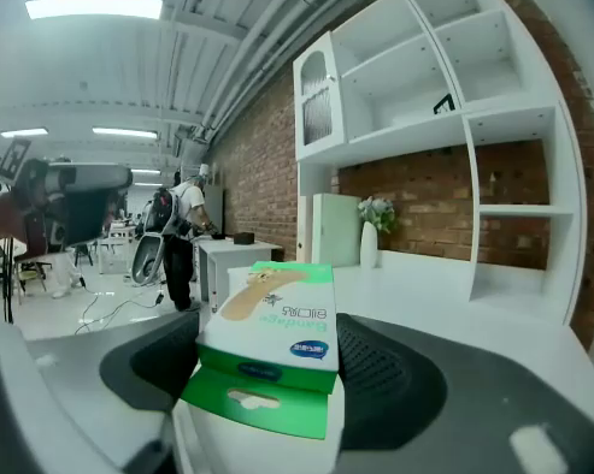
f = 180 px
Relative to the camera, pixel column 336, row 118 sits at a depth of 0.66 m.
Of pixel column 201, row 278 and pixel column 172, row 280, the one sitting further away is pixel column 201, row 278.
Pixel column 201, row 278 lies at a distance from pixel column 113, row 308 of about 1.07 m.
